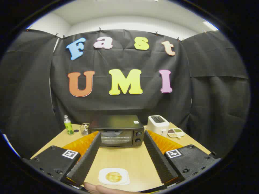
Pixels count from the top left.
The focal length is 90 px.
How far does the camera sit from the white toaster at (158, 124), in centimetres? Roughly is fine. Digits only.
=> 54
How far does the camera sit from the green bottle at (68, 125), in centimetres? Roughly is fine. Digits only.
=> 53
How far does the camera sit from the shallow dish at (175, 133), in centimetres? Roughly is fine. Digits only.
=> 60
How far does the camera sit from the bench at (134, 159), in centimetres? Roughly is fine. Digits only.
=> 38
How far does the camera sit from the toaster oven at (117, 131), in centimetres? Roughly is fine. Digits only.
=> 45
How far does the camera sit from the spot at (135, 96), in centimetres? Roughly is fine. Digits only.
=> 90
